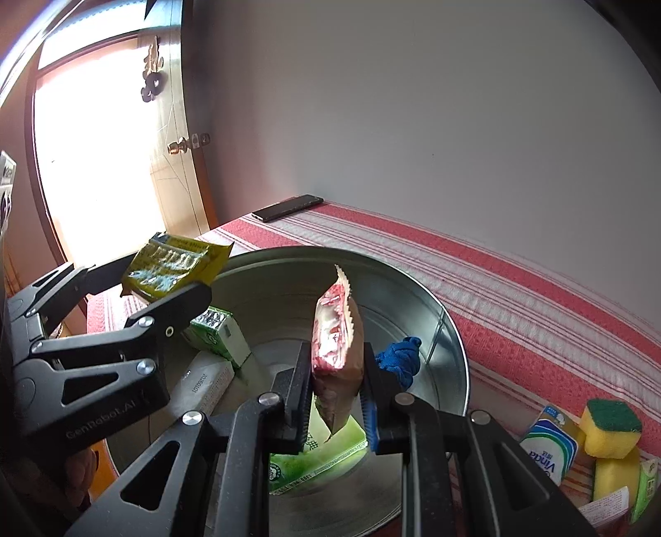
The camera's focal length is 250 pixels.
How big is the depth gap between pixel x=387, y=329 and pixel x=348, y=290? roughly 12.1 centimetres
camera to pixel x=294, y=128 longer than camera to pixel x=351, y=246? yes
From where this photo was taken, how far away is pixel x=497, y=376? roughly 18.3 centimetres
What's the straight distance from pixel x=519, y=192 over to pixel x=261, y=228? roughly 47.1 centimetres
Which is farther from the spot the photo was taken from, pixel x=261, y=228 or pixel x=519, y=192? pixel x=261, y=228
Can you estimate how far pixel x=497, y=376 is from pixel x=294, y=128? roughly 62.8 centimetres
